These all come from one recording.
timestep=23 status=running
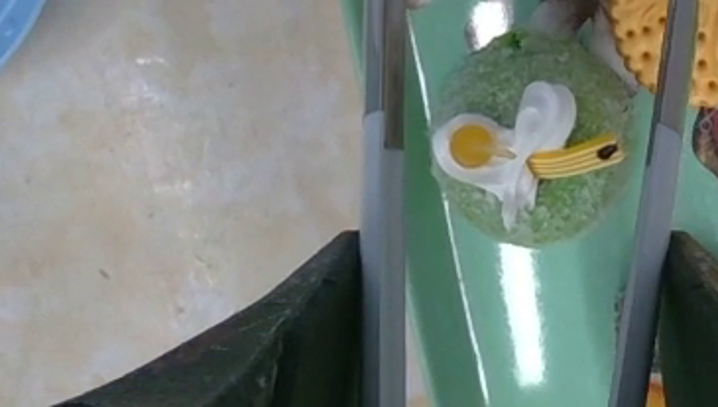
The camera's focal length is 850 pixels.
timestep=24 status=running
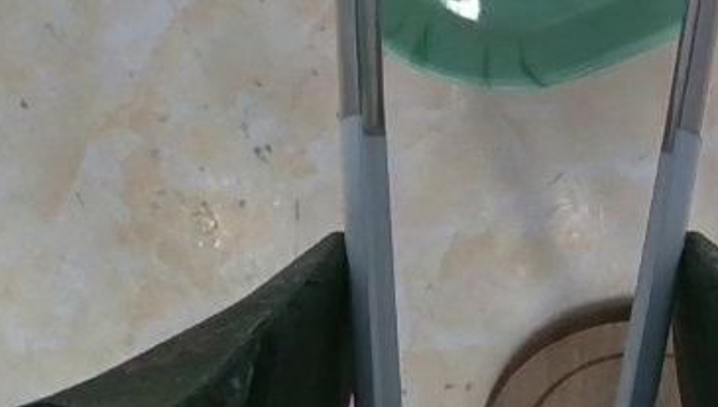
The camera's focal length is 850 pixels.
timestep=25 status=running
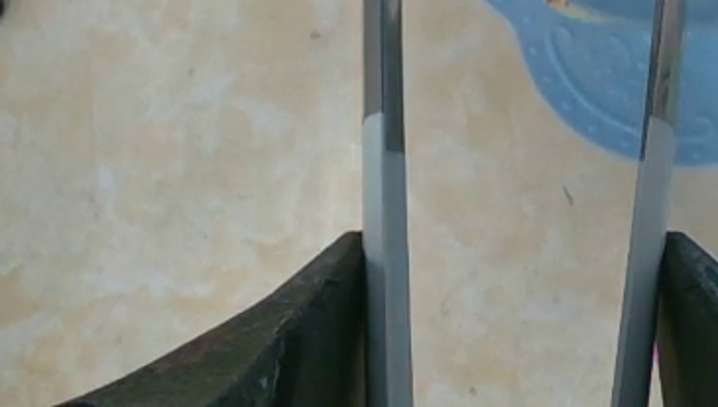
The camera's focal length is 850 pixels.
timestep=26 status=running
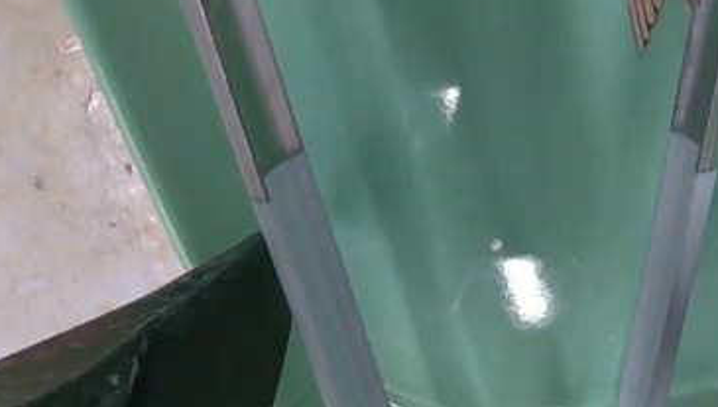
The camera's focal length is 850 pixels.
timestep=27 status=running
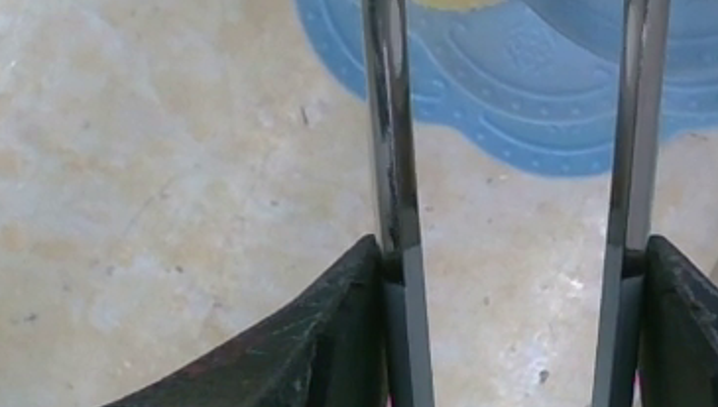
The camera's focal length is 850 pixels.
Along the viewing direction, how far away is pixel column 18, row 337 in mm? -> 402 millimeters
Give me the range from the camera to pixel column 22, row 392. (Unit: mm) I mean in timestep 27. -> 407 millimeters
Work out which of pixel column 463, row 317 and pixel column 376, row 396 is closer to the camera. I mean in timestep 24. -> pixel column 376, row 396
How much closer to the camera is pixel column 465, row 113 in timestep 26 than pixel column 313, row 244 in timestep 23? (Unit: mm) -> 110 millimeters
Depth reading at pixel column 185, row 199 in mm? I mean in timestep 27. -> 384 millimeters
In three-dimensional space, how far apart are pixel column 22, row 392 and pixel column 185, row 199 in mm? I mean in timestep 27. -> 109 millimeters
